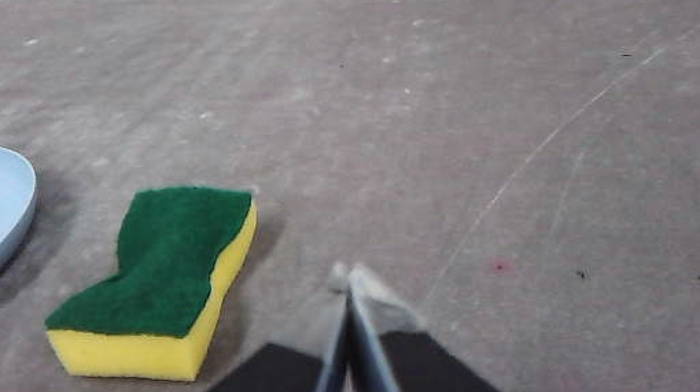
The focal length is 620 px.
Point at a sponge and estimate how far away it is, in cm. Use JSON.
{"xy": [144, 321], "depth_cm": 26.5}
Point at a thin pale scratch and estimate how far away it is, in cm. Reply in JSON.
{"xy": [658, 51], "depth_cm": 47.6}
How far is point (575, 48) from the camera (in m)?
0.497
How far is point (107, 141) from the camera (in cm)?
46.5
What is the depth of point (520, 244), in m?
0.314
